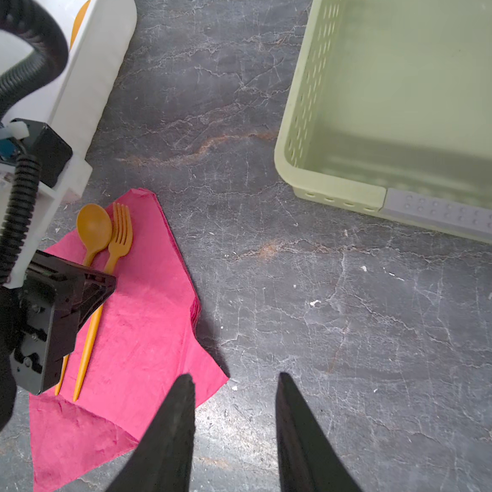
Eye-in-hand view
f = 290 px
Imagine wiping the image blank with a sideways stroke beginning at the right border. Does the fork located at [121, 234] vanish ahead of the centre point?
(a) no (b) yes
(a)

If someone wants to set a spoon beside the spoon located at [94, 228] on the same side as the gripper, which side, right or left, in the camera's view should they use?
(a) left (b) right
(b)

